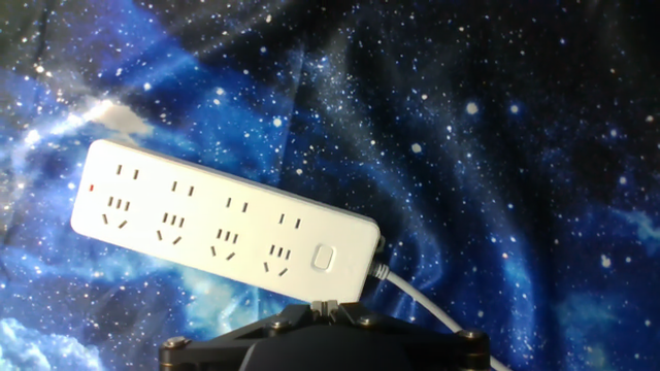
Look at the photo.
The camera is 37.5 centimeters above the table.
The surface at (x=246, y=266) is 2.7 centimeters above the table.
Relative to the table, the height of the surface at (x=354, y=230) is 2.5 centimeters.
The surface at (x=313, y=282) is 2.6 centimeters above the table.
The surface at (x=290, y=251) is 2.7 centimeters above the table.
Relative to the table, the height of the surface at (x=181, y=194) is 2.6 centimeters.
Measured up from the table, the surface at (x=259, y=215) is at 2.7 centimeters.
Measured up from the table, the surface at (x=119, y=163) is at 2.5 centimeters.
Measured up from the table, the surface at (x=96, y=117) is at 0.0 centimeters.
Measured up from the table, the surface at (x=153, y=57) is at 0.0 centimeters.
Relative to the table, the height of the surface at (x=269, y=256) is 2.7 centimeters.
